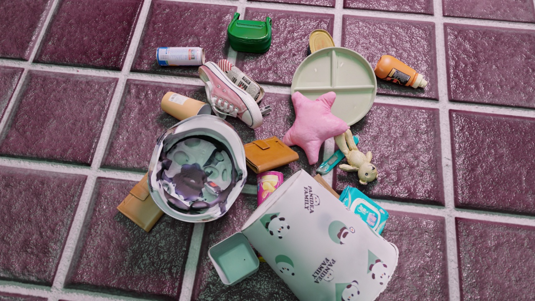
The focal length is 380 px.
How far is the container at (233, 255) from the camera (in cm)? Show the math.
Opposite edges: (222, 240), (244, 278)
Actual size ≈ 10.1 cm
Apparent size = √((244 − 222)² + (278 − 240)²) = 44 px
Distance = focal length × actual size ÷ apparent size = 380 × 10.1 ÷ 44 = 87.2 cm
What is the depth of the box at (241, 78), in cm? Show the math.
Opposite edges: (218, 60), (262, 97)
Actual size ≈ 16.2 cm
Apparent size = √((262 − 218)² + (97 − 60)²) = 57 px
Distance = focal length × actual size ÷ apparent size = 380 × 16.2 ÷ 57 = 108.0 cm
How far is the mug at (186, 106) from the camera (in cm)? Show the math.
Opposite edges: (162, 98), (210, 114)
Actual size ≈ 13.9 cm
Apparent size = √((210 − 162)² + (114 − 98)²) = 51 px
Distance = focal length × actual size ÷ apparent size = 380 × 13.9 ÷ 51 = 103.6 cm
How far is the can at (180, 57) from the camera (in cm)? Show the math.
Opposite edges: (156, 56), (205, 56)
Actual size ≈ 14.4 cm
Apparent size = 205 − 156 = 49 px
Distance = focal length × actual size ÷ apparent size = 380 × 14.4 ÷ 49 = 111.7 cm
